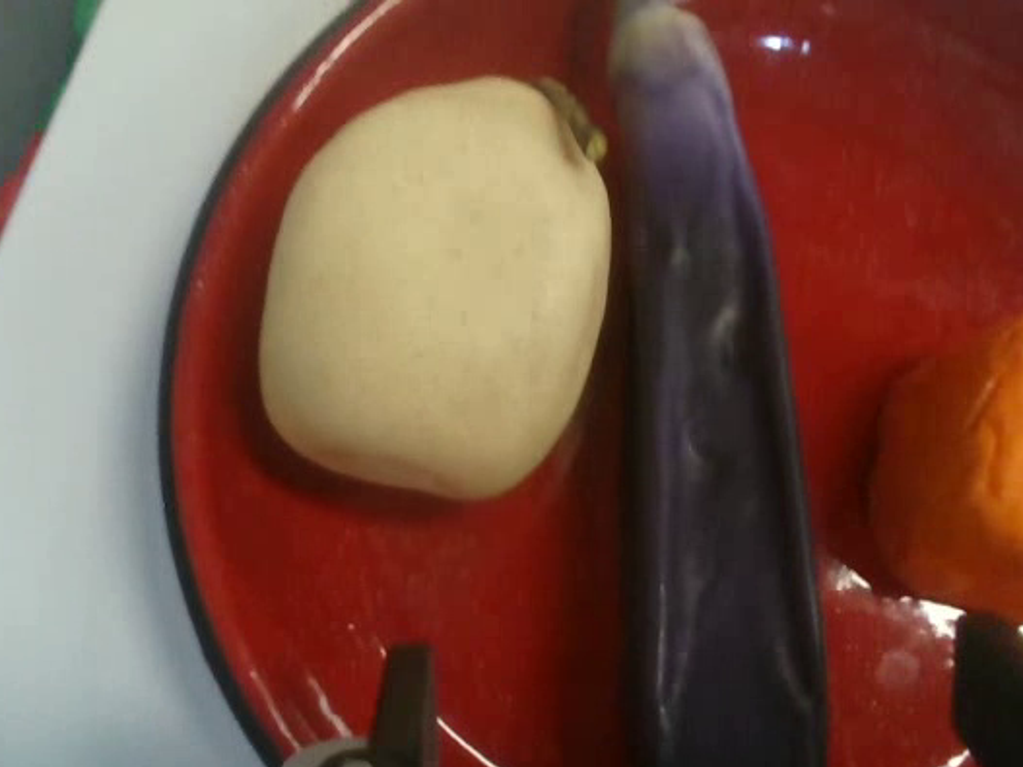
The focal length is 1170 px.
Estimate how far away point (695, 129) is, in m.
0.245
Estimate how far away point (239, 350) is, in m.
0.246
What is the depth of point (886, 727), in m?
0.250
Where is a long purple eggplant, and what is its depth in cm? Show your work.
Position in the image: (726, 632)
Endpoints: (632, 426), (795, 420)
Size in the image = sqrt((795 - 632)^2 + (426 - 420)^2) = 163 px
Real size ≈ 3.2 cm
Distance from the camera = focal length * real size / size in the image = 1170 * 3.2 / 163 = 23.0 cm
